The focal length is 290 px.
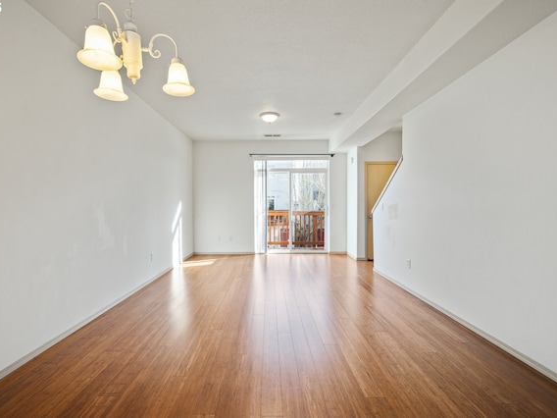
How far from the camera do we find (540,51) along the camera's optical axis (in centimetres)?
197

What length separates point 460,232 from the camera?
2.81 meters

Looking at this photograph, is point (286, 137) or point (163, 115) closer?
point (163, 115)

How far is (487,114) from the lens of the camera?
8.05 feet

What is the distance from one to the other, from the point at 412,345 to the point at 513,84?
214cm

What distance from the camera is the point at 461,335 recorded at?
2.55m

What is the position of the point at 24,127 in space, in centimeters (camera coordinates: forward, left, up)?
(201, 182, 59)

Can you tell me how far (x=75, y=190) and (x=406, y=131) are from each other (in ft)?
12.8

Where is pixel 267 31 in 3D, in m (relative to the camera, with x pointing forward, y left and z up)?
(2.38, 0.10, 1.46)

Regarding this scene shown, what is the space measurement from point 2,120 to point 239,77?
214cm

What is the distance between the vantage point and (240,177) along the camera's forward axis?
21.5ft

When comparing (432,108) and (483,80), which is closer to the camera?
(483,80)

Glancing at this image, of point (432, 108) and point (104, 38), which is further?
point (432, 108)

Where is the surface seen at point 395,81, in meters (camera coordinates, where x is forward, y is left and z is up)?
(3.08, -1.24, 1.34)

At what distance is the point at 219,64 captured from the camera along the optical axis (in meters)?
2.92

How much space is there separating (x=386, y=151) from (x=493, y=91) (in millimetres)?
3628

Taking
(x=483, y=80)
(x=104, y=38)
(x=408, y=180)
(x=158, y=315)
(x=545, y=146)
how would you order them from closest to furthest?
(x=104, y=38) < (x=545, y=146) < (x=483, y=80) < (x=158, y=315) < (x=408, y=180)

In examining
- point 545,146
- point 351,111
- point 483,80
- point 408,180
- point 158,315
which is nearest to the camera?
point 545,146

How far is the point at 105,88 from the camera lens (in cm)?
166

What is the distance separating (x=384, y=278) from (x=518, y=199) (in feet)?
8.58

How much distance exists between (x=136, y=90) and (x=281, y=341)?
341cm

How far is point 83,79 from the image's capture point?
2637mm

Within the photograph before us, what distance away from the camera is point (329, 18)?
2.22m
